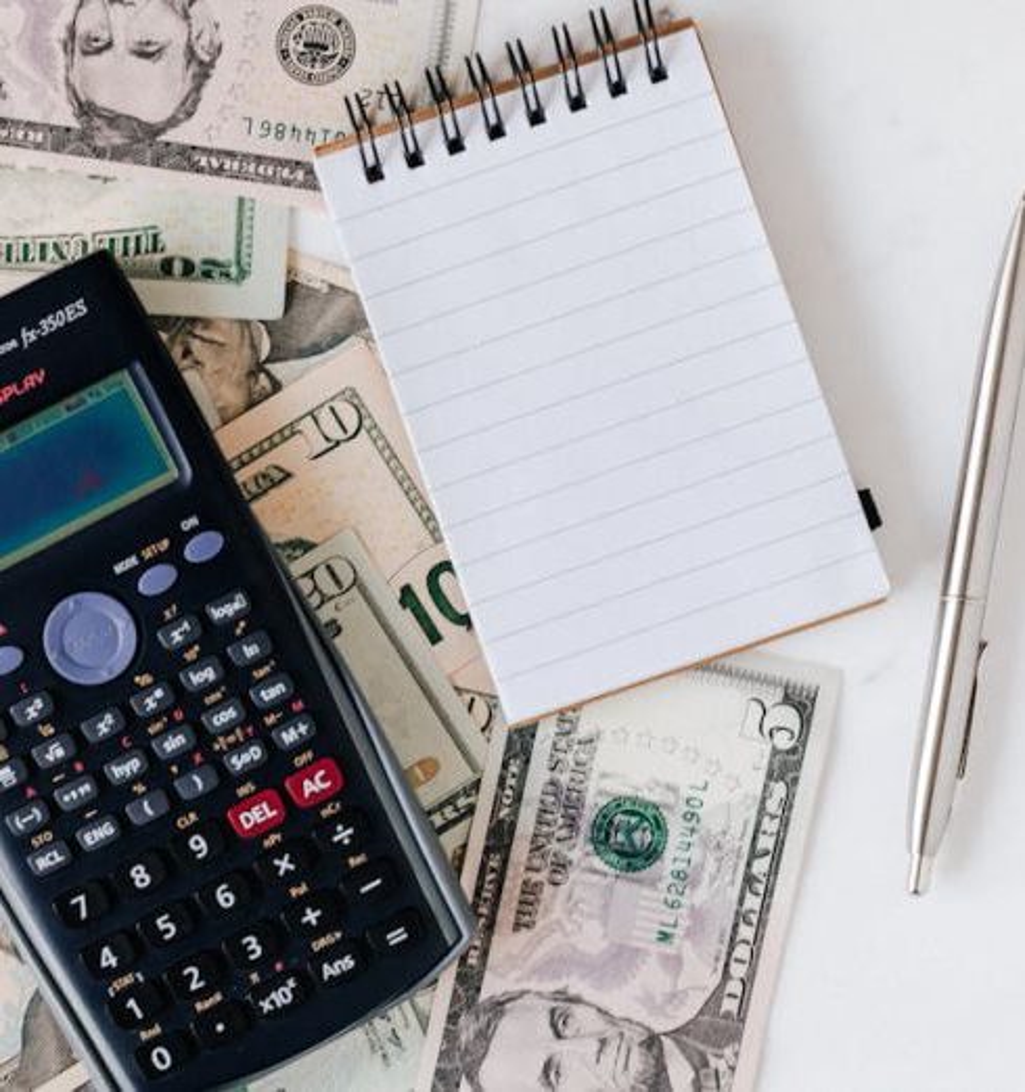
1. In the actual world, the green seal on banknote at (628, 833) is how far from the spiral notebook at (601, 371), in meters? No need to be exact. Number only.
0.09
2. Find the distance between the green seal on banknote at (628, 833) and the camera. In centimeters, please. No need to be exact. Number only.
52
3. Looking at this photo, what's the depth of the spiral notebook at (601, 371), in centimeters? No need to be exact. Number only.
51
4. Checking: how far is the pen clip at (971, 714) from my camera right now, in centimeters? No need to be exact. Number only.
52
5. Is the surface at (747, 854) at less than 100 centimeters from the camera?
Yep
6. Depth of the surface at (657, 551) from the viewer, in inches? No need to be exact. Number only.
20
